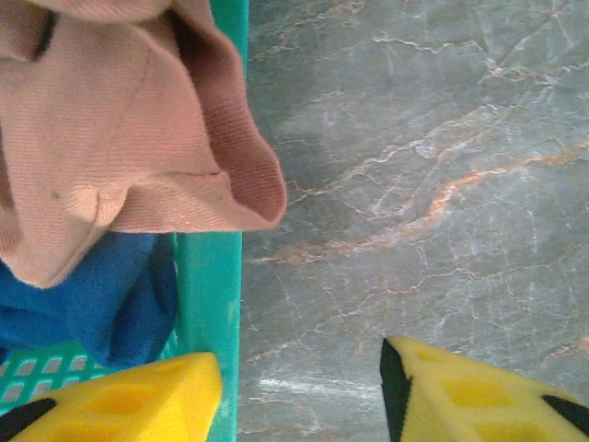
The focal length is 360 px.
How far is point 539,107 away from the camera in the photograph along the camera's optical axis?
0.170 meters

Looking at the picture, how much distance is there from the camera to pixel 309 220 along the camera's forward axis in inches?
7.08

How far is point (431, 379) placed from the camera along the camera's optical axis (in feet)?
0.217

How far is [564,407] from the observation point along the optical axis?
0.188 feet

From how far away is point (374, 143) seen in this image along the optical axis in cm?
17.3

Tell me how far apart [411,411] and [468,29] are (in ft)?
0.549

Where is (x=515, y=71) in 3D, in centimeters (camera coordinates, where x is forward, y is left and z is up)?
(16.7, -10.5, 7.0)

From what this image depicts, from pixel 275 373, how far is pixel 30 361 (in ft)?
0.368

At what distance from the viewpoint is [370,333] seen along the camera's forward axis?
0.191m

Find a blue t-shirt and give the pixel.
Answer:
(92, 295)

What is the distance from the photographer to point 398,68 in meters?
0.167

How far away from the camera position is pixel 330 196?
0.178 m

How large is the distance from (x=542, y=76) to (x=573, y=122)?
0.027 m

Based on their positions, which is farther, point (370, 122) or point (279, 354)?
point (279, 354)

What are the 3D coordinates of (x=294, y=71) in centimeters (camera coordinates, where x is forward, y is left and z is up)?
(16.7, -0.2, 7.0)

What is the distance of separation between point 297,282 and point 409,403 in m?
0.119

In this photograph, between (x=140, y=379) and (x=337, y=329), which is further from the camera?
(x=337, y=329)
